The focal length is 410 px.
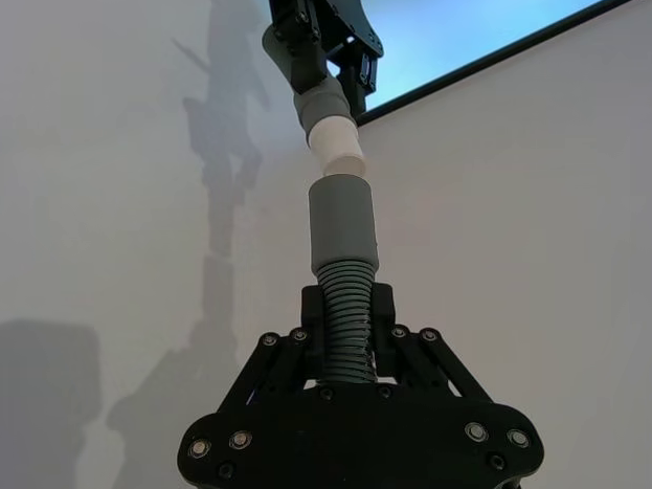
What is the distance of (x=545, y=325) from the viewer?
1.346ft

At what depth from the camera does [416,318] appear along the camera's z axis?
1.658 ft

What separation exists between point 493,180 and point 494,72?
0.282 meters

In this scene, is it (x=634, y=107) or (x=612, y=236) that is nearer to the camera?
(x=612, y=236)

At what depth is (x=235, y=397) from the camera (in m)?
0.124

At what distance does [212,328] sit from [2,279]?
0.117m

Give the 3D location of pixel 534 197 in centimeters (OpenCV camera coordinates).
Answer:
(26.7, -6.0, 52.0)

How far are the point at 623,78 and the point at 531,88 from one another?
125 millimetres

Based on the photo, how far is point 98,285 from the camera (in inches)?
8.90

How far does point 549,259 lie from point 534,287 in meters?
0.041

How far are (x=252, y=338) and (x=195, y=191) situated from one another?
11.9 centimetres

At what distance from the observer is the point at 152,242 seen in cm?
26.3

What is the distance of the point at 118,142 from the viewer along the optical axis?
0.891 feet

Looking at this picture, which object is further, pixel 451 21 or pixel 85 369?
pixel 451 21

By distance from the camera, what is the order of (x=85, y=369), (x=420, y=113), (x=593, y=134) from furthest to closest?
(x=420, y=113)
(x=593, y=134)
(x=85, y=369)

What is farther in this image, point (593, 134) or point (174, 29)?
point (593, 134)

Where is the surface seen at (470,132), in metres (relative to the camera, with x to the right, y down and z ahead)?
(0.233, -0.181, 0.659)

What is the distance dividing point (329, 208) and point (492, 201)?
16.85 inches

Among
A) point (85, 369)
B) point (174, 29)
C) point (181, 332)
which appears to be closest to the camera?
point (85, 369)

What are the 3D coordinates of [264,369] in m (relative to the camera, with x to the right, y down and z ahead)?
(-0.021, 0.042, 0.138)

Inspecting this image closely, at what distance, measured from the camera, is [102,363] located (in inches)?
8.34

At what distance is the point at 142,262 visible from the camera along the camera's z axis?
25.3 cm

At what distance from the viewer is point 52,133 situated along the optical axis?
0.236 m
